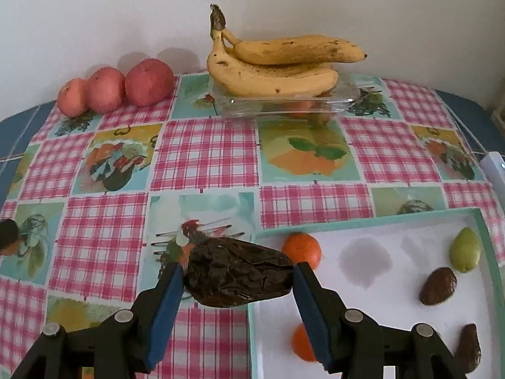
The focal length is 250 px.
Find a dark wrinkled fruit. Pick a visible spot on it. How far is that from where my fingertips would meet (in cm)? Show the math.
Where the fingertips would meet: pixel (237, 272), depth ≈ 12.9 cm
Dark wrinkled fruit: pixel (228, 272), depth ≈ 11.1 cm
Ahead = object depth − fingertip depth = 11.1 − 12.9 = -1.8 cm
Right of the fingertips ≈ -0.4 cm
Down from the fingertips ≈ -0.5 cm
Straight-line distance = √(ahead² + right² + down²) = √((-1.8)² + (-0.4)² + (-0.5)²) = 1.9 cm
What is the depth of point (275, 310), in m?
0.210
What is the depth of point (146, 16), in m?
0.319
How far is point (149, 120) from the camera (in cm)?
34.9
